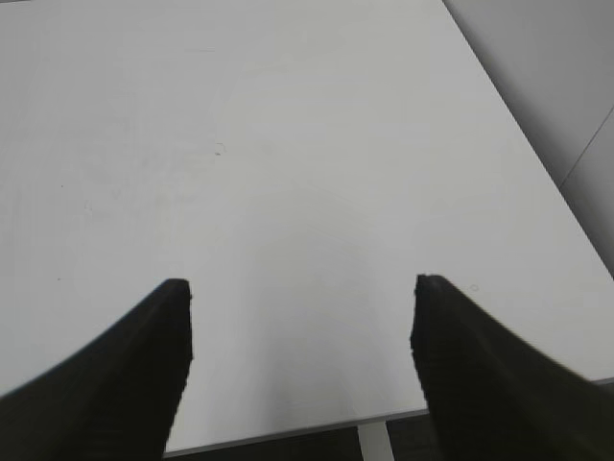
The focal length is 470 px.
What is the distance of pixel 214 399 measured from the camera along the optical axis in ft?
1.025

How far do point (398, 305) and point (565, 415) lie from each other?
29.0 cm

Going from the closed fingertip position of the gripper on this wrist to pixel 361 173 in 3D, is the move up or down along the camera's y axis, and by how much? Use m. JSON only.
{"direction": "up", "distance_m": 0.062}

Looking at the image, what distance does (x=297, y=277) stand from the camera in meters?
0.365

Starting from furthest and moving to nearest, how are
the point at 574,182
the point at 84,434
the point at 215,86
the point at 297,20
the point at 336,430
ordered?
the point at 297,20 > the point at 215,86 > the point at 574,182 > the point at 336,430 > the point at 84,434

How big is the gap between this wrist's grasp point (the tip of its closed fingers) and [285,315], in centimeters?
23.1

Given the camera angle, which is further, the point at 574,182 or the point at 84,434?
the point at 574,182

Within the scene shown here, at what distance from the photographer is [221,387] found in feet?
1.039

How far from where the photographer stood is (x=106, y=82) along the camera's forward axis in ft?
1.630

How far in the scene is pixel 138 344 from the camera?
0.284ft

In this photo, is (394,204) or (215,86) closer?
(394,204)

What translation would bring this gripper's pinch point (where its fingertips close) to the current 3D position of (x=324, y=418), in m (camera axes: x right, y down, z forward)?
(0.011, 0.106, 0.182)

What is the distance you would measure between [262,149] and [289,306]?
163 mm

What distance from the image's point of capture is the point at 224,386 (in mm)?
317

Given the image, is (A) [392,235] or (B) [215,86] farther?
(B) [215,86]

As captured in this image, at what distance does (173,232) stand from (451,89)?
12.29 inches

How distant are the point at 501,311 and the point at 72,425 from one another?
330mm

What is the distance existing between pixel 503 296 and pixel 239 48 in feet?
1.237

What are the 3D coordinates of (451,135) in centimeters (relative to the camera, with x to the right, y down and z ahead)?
(13.5, -7.4, 45.0)

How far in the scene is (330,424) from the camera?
0.302 metres

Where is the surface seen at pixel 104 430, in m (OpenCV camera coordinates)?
(-0.031, 0.032, 0.071)

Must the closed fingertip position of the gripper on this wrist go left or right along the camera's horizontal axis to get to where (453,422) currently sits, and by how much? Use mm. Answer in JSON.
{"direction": "right", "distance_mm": 31}

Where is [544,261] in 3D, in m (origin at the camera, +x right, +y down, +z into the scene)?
(0.181, 0.037, 0.366)

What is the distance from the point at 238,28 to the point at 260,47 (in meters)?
0.045

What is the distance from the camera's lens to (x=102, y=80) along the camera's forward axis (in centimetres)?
49.8

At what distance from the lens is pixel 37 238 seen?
38.6 cm

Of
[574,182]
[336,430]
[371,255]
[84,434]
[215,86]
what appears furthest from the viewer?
[215,86]
